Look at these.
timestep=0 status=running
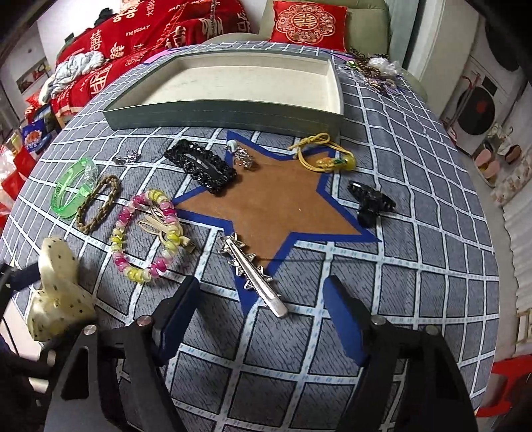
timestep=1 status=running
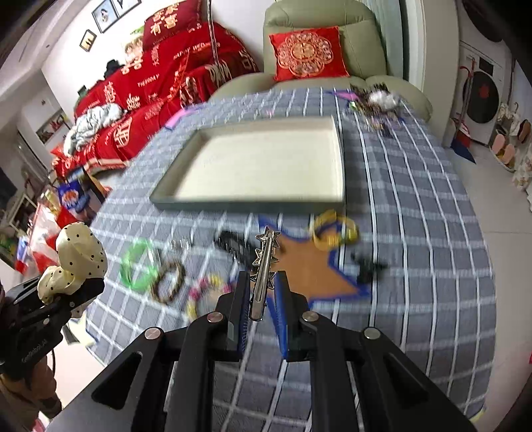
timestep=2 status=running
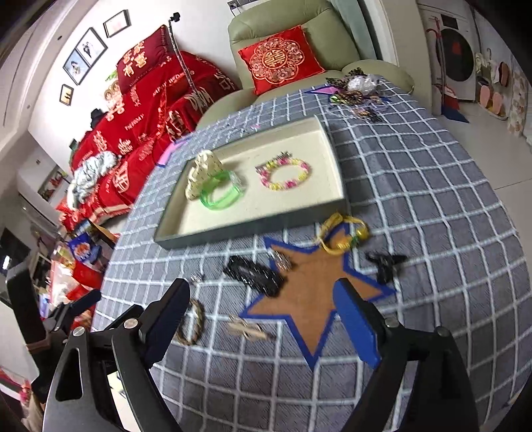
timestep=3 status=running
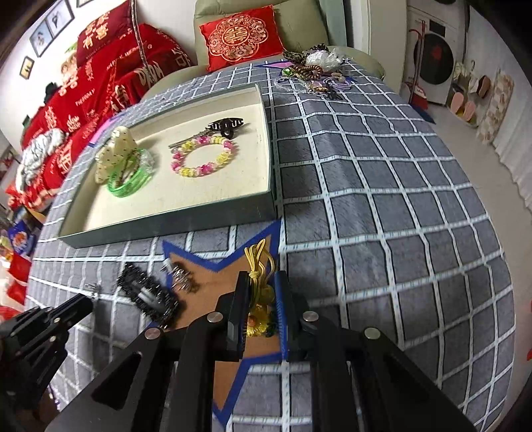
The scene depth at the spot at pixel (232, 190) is 18.5 centimetres.
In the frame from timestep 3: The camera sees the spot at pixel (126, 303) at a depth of 14.9 centimetres.
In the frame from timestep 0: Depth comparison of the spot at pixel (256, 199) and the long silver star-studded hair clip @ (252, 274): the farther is the spot at pixel (256, 199).
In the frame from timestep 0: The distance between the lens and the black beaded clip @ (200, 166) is 15.8 centimetres.
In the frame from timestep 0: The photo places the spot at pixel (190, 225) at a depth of 14.1 centimetres.
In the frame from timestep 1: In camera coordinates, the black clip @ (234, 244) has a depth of 24.8 centimetres.
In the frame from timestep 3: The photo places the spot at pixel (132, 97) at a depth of 70.7 centimetres.
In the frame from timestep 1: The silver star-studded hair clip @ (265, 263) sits 13.0 centimetres from the camera.
